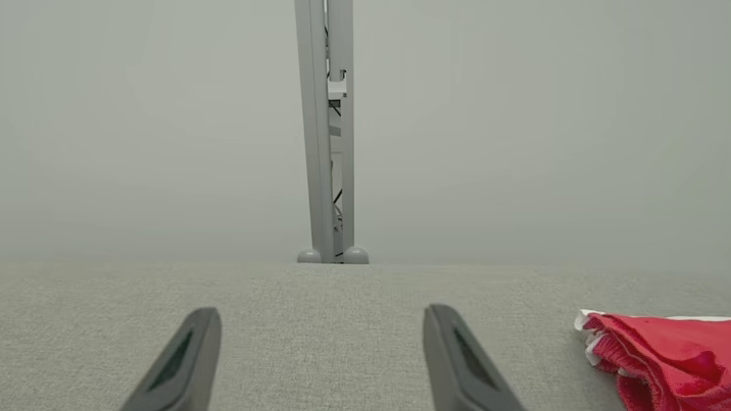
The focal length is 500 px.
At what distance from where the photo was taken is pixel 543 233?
2.536 ft

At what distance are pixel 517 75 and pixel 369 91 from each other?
0.189 metres

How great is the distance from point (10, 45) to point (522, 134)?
71.1 centimetres

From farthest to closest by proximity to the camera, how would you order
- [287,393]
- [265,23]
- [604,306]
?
[265,23]
[604,306]
[287,393]

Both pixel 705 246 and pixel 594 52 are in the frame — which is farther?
pixel 705 246

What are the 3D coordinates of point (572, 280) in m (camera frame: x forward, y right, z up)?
(0.464, 0.183, -0.068)

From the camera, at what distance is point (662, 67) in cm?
68.4

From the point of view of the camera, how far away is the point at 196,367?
0.268 feet

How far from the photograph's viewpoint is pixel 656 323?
0.317 metres

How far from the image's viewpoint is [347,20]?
67.7cm

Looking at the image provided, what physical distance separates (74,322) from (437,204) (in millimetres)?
524

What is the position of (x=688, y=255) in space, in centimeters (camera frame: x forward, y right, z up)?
(77.4, 46.9, -7.5)

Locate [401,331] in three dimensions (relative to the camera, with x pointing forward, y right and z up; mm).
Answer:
(366, 26, -93)

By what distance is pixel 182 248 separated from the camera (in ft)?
2.589

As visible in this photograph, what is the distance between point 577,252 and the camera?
77.8cm

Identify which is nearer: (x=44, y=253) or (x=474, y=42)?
(x=474, y=42)

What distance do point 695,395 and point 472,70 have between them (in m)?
0.533

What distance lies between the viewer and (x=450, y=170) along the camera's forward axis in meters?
0.745

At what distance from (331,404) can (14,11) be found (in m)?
0.701

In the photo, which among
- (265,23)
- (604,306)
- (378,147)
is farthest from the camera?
(378,147)

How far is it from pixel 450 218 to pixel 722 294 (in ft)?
1.224

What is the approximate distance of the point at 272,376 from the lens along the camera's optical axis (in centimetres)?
31.2

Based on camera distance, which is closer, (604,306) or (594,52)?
(604,306)
